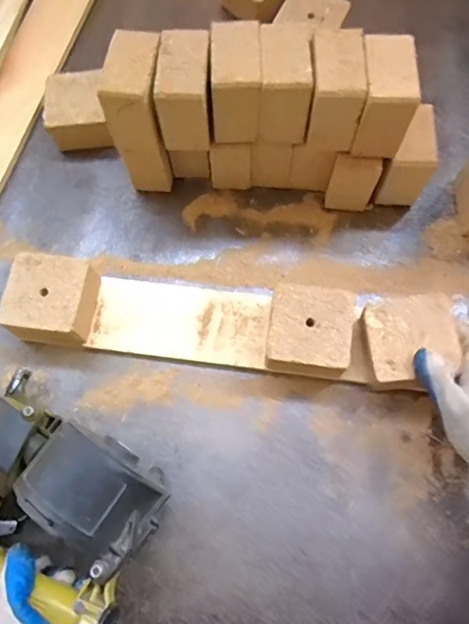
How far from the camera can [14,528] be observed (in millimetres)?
479

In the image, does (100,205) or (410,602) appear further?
(100,205)

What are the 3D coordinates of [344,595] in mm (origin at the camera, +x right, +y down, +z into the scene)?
(113, 293, 503)

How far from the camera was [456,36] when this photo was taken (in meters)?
0.715

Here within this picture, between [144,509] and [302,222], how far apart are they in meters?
0.390

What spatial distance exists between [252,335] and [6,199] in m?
0.389

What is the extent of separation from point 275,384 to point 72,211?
13.97 inches

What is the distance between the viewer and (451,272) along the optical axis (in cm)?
60.9

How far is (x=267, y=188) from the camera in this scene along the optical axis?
0.650 metres

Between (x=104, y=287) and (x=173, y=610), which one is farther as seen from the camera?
(x=104, y=287)

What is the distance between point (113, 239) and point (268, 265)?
20.6cm

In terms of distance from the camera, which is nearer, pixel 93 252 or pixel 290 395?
pixel 290 395

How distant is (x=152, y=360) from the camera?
581 mm

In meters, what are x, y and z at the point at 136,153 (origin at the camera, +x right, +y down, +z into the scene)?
(-0.116, -0.188, 0.577)

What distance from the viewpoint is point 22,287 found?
1.819 ft

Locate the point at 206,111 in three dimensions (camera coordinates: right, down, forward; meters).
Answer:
(-0.029, -0.211, 0.511)

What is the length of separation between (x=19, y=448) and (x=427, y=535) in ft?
1.425

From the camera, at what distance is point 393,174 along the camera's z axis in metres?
0.601

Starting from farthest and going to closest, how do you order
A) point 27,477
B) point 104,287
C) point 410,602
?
point 104,287, point 410,602, point 27,477

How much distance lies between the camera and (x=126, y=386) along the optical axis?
1.897ft

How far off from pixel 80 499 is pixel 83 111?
486 mm

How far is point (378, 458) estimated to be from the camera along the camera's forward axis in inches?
21.16

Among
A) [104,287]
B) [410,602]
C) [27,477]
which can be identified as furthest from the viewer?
[104,287]
